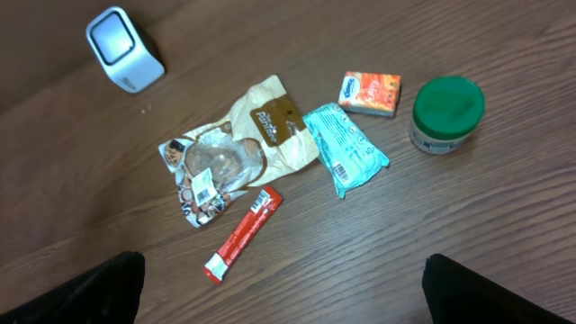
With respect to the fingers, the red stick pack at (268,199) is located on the left.
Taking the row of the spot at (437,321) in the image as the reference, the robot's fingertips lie above it.
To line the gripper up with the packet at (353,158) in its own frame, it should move 3.4 inches right and 3.4 inches down.
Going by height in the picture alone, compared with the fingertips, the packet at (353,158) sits higher.
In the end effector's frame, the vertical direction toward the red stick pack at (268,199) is down.
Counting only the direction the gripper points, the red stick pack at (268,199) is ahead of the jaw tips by 11.3 inches.
